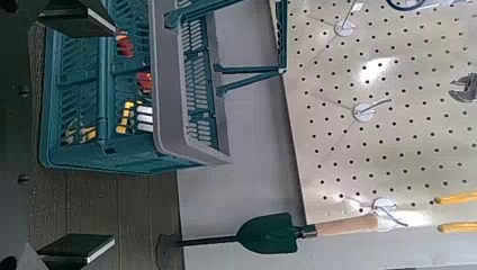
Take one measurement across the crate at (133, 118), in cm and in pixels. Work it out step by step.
True size ≈ 24.0 cm
Edges: (44, 87), (214, 87)
Apparent size = 214 - 44 = 170 px
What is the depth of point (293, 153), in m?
0.497
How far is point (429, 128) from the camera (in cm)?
43.3
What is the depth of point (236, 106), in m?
0.533
